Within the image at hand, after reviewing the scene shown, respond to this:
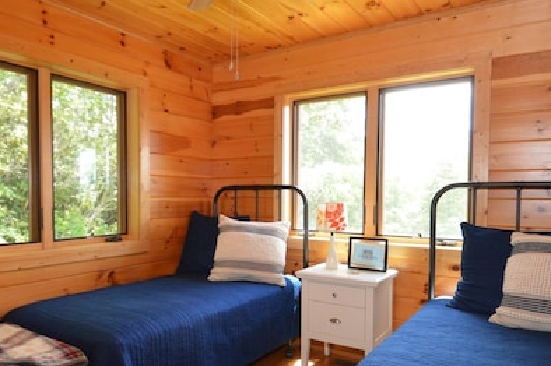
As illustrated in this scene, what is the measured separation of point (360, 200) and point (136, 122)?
1.70m

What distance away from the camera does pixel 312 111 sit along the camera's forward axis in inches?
135

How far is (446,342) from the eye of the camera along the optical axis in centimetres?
164

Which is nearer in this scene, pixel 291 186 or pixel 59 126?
pixel 59 126

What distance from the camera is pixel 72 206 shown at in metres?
2.73

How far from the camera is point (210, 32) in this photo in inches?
123

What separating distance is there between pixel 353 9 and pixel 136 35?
1.47 metres

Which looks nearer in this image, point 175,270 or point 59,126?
point 59,126

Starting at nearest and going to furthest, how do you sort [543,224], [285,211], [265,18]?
1. [543,224]
2. [265,18]
3. [285,211]

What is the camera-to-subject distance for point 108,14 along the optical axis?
2741 millimetres

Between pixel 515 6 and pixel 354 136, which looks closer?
pixel 515 6

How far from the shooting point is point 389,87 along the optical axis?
3085 mm

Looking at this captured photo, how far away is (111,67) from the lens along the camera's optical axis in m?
2.90

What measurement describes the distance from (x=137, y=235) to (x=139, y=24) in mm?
1432

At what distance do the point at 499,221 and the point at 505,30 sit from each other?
1.08 m

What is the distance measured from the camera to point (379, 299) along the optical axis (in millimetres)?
2624

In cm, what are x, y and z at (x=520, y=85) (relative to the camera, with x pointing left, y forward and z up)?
(-134, 258, 53)

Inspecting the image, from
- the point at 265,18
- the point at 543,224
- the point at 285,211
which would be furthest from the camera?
the point at 285,211

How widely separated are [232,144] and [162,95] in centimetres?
70

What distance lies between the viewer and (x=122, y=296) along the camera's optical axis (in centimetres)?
236

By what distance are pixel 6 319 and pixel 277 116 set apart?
7.43 ft

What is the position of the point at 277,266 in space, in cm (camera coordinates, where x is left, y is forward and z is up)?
(-1, 290, -56)

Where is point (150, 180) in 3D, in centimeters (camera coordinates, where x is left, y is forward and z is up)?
(93, 317, 1)
